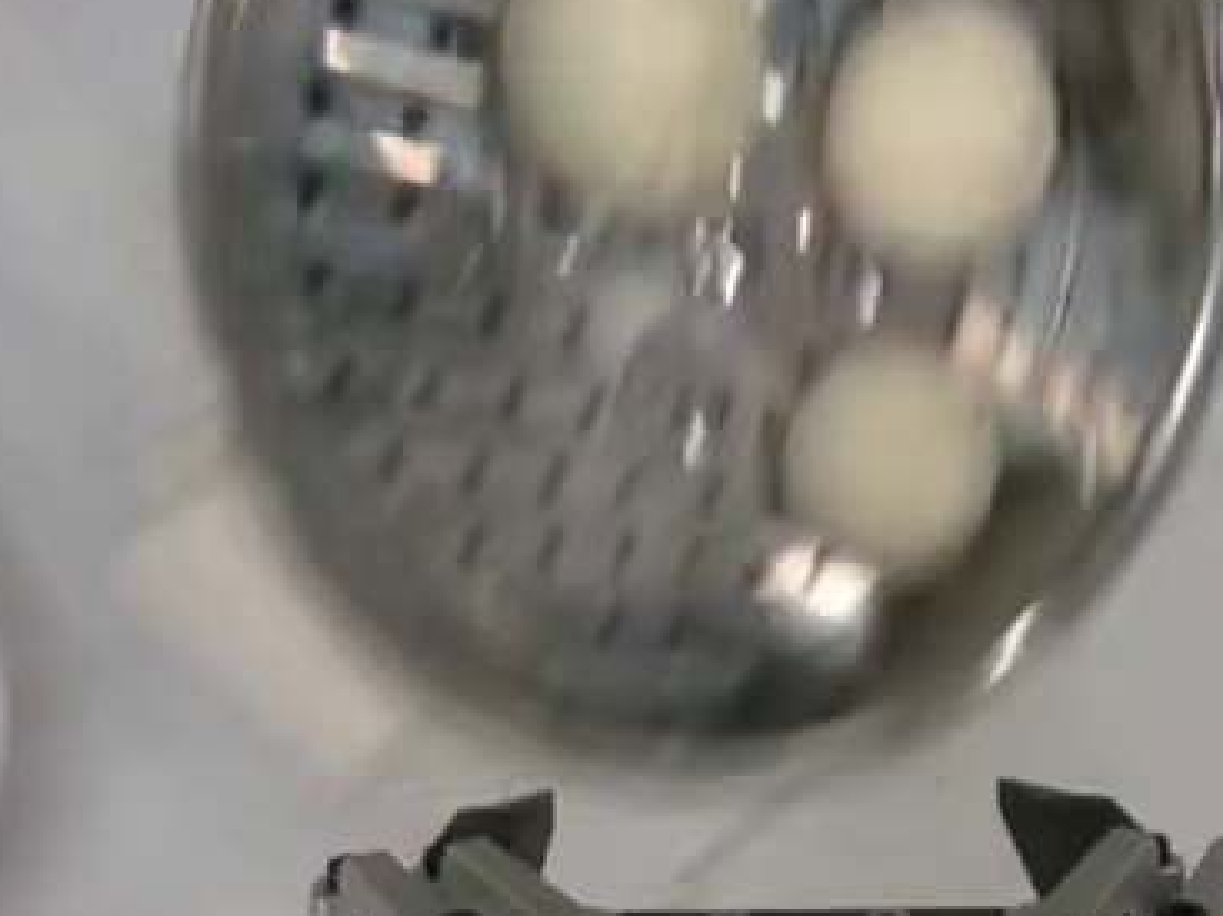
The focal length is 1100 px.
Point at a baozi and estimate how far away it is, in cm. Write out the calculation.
Position in the image: (628, 58)
Endpoints: (501, 69), (758, 69)
Span in pixels = 758 - 501 = 257 px
Actual span ~ 6.6 cm
Depth = focal length * actual span / span in pixels = 1100 * 6.6 / 257 = 28.2 cm
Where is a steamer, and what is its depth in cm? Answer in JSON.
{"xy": [491, 358], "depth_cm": 32.4}
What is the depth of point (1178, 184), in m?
0.344
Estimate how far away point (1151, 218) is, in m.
0.357
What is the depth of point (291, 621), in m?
0.264
